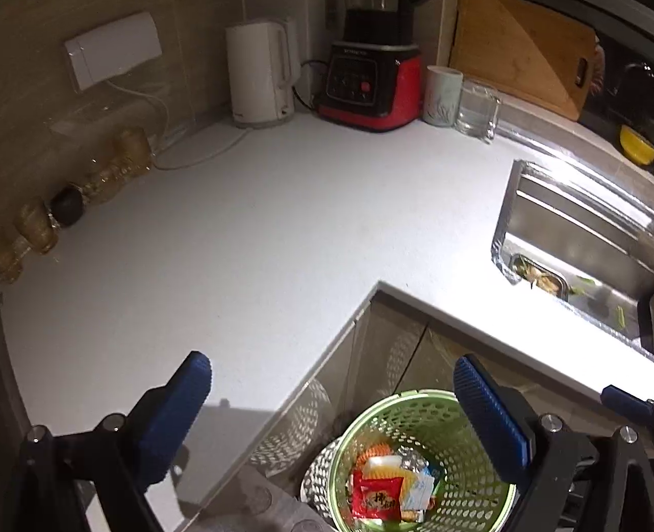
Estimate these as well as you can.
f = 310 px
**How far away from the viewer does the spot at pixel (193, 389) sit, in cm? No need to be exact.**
About 9 cm

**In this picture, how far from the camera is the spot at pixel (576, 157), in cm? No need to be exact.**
About 56 cm

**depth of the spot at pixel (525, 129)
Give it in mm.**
About 607 mm

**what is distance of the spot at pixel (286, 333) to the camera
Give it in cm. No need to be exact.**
About 31 cm

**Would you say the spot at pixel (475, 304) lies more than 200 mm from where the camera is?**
Yes

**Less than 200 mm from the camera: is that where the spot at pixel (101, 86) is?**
No

